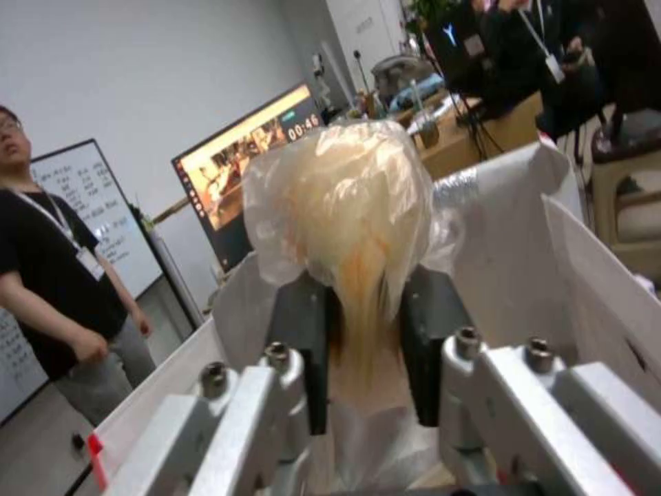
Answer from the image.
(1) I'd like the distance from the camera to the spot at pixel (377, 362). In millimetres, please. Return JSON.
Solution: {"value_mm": 121}
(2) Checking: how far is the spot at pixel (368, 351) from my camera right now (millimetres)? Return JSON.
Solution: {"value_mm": 118}
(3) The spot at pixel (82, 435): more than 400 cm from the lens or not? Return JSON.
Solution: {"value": false}
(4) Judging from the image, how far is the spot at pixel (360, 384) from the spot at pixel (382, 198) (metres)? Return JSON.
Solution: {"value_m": 0.050}
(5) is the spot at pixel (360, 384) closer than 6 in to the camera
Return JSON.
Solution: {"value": true}
